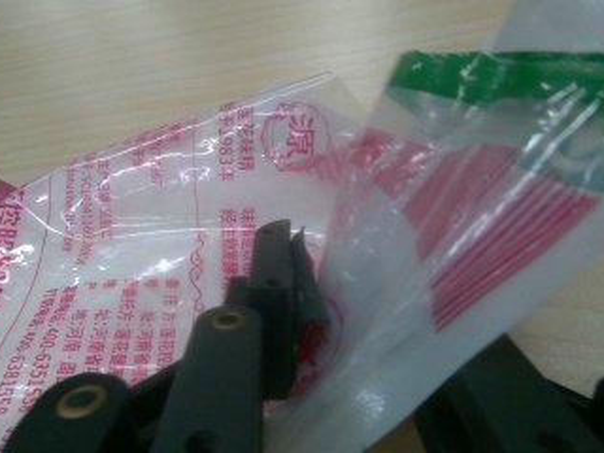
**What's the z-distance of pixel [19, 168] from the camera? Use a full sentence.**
Pixel [19, 168] is at a depth of 22.4 cm.

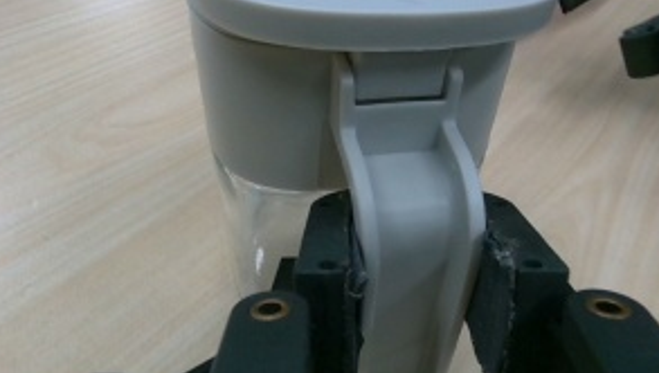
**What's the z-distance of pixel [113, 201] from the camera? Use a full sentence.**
Pixel [113, 201] is at a depth of 20.2 cm.

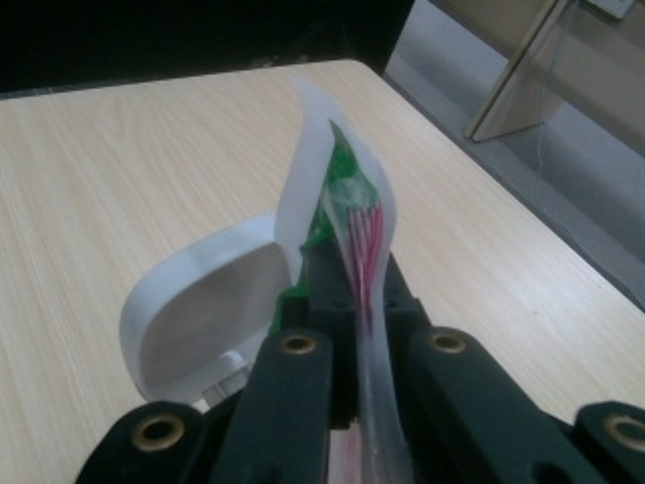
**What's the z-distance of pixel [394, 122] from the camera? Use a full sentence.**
Pixel [394, 122] is at a depth of 53.8 cm.

